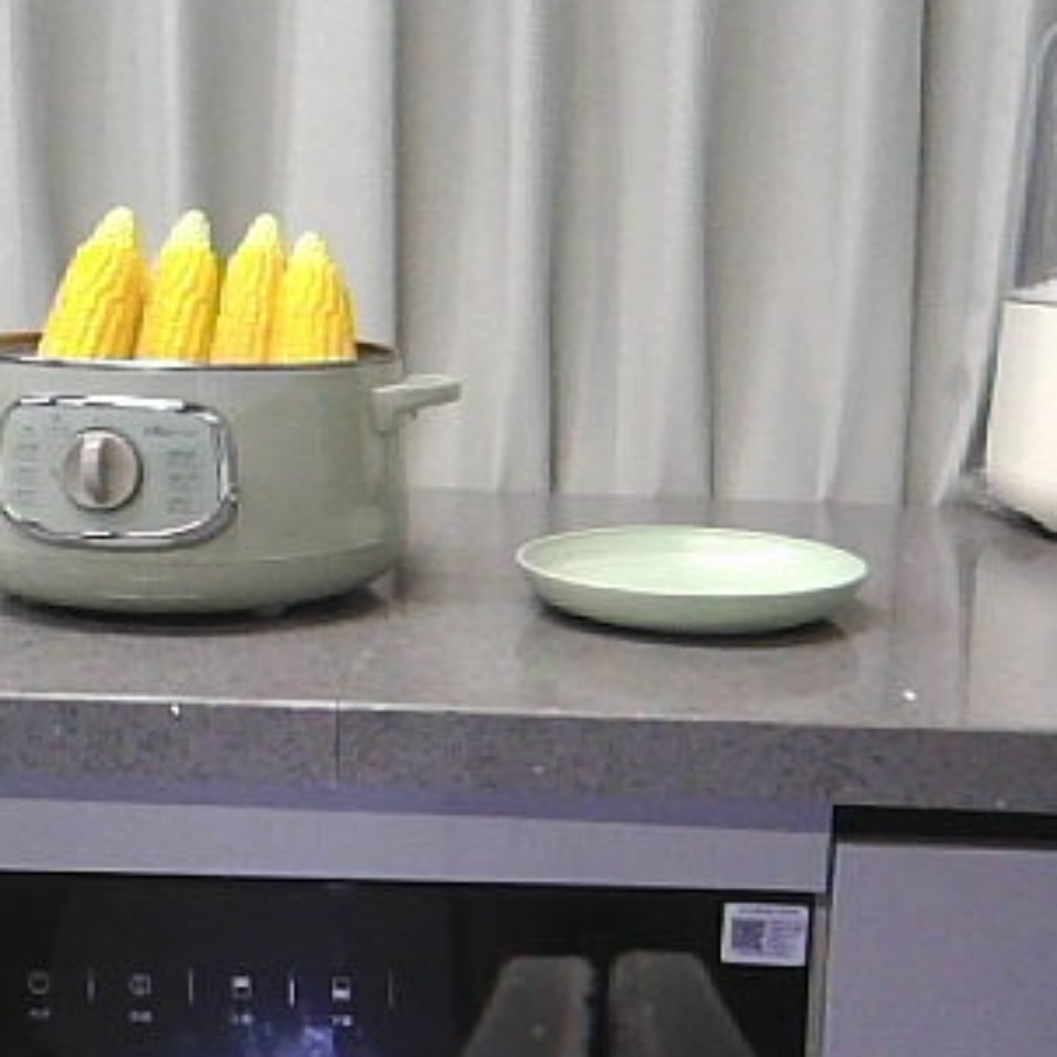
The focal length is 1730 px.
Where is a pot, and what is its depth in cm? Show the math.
Location: (145, 488)
Edges: (174, 609), (184, 364)
Apparent size = √((184 - 174)² + (609 - 364)²) = 245 px
Actual size ≈ 12.3 cm
Distance from the camera = focal length × actual size / apparent size = 1730 × 12.3 / 245 = 86.9 cm
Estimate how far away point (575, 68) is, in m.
1.315
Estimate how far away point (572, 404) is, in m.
1.387
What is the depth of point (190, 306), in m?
1.022
